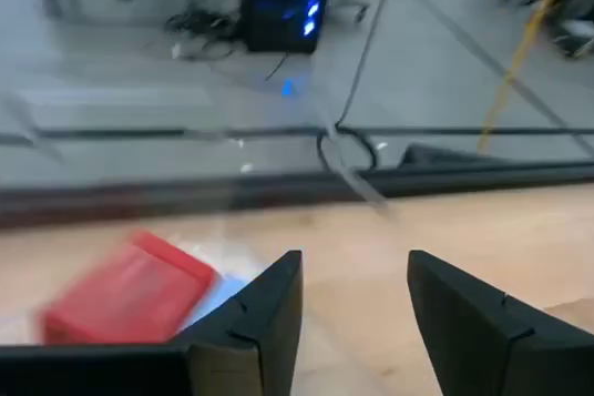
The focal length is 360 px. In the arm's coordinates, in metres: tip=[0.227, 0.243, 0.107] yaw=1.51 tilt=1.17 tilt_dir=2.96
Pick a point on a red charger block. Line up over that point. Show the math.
Red charger block: at (129, 305)
Spot straight below the gripper: (283, 387)
Offset right in the image ≈ -0.073 m
Offset up in the image ≈ 0.008 m
Image right, in the arm's axes = (cos(yaw), sin(yaw)) = (cos(1.51), sin(1.51)) = (0.061, 0.998)
Image up, in the arm's axes = (-sin(yaw), cos(yaw)) = (-0.998, 0.061)
Move = offset right × image right + offset up × image up = -0.073 × (0.061, 0.998) + 0.008 × (-0.998, 0.061) = (-0.012, -0.072) m
New position = tip + move = (0.227, 0.243) + (-0.012, -0.072) = (0.215, 0.171) m
Distance to move = √((-0.012)² + (-0.072)²) = 0.073 m
Lined up already (within 0.02 m)? 0.073 ≥ 0.02, so no
